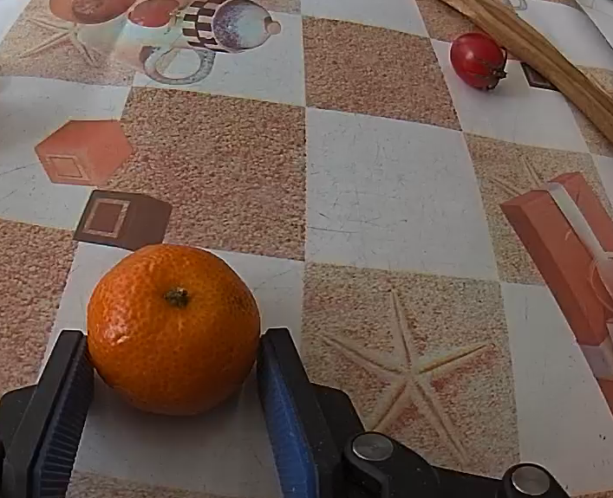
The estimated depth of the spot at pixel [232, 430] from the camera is 11.7 cm.
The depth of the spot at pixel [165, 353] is 9.9 cm.
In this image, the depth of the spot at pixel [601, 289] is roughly 16.2 cm.
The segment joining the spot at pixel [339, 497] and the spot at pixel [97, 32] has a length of 19.4 cm.
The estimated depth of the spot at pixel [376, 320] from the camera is 14.1 cm.
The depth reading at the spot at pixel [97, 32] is 19.3 cm.
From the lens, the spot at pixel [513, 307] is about 15.2 cm away.
